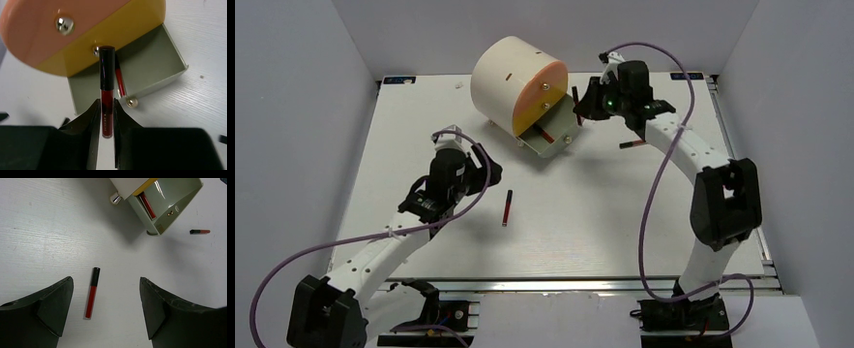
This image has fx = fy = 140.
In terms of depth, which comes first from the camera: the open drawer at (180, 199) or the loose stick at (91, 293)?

loose stick

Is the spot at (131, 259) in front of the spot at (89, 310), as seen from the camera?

no

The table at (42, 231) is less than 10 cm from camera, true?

no

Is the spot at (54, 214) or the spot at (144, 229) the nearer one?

spot at (54, 214)

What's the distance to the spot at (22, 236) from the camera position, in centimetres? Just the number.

23.5

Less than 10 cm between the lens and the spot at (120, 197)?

no

